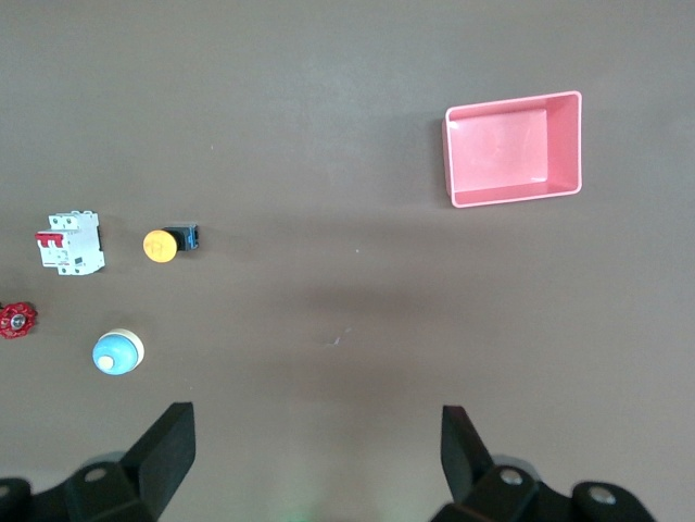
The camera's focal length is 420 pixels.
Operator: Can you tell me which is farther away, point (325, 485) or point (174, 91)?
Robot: Point (325, 485).
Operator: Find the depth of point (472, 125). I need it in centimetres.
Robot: 51.7 cm.
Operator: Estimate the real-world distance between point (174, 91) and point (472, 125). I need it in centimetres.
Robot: 37.3 cm.
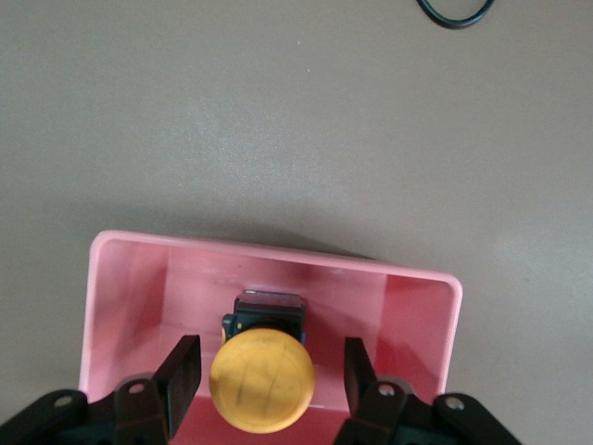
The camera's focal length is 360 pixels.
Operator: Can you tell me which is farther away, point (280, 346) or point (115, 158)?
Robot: Point (115, 158).
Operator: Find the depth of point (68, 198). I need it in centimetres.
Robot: 20.0 cm.
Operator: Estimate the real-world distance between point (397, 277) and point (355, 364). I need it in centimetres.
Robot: 7.8 cm.
